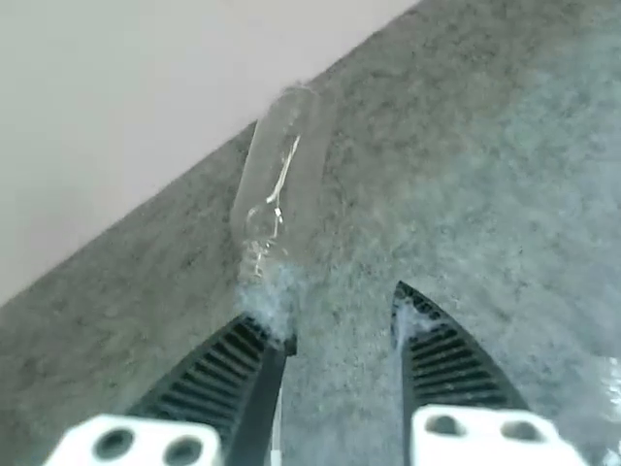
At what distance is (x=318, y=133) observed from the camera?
0.263 meters

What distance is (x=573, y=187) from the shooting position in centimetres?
19.5

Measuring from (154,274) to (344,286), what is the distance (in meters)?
0.113

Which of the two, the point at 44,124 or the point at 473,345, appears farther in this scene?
the point at 44,124

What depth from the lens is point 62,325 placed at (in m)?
0.253

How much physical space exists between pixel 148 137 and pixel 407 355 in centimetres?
21.8

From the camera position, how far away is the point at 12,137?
224 millimetres

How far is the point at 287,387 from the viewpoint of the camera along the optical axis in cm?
19.1

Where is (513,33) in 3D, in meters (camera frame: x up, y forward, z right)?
(0.114, 0.253, 0.117)

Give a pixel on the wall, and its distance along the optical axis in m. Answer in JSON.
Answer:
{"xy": [117, 97], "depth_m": 0.239}

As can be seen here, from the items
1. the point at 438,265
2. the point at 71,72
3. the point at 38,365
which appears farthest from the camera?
the point at 38,365

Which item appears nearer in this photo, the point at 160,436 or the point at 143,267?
the point at 160,436

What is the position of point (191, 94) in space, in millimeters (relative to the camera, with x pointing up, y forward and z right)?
(81, 260, -70)

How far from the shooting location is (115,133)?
0.251m

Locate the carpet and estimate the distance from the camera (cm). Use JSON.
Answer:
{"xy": [505, 146], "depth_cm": 21.7}

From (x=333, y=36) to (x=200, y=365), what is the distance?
0.246 meters

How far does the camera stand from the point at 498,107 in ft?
0.755

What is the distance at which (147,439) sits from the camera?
0.248 ft

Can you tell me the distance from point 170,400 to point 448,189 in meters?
0.168
